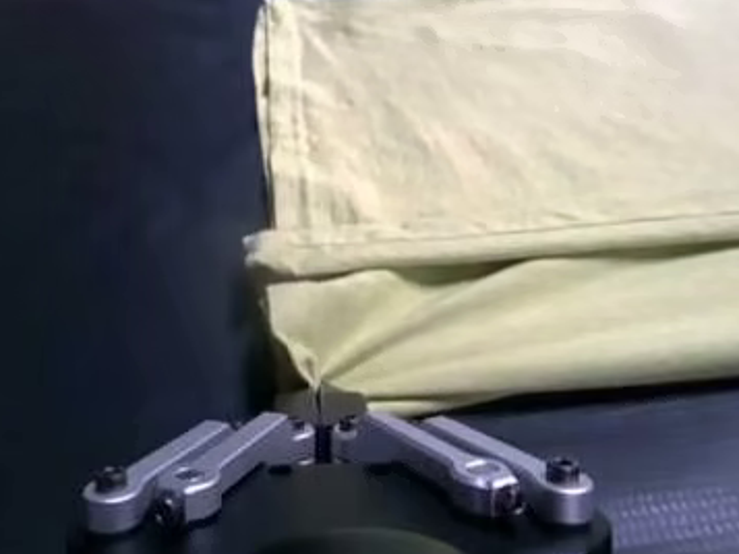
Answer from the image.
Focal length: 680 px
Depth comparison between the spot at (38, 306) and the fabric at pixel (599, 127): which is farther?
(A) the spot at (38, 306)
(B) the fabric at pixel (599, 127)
B
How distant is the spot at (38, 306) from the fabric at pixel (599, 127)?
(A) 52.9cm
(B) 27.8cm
B
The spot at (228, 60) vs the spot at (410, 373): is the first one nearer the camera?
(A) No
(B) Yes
A
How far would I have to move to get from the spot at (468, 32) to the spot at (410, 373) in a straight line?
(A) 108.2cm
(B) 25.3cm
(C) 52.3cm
B
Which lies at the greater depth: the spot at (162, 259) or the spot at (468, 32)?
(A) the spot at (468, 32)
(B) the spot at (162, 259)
A
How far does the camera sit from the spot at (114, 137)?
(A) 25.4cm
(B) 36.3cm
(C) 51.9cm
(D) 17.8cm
B
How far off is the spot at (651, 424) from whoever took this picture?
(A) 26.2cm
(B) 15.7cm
A
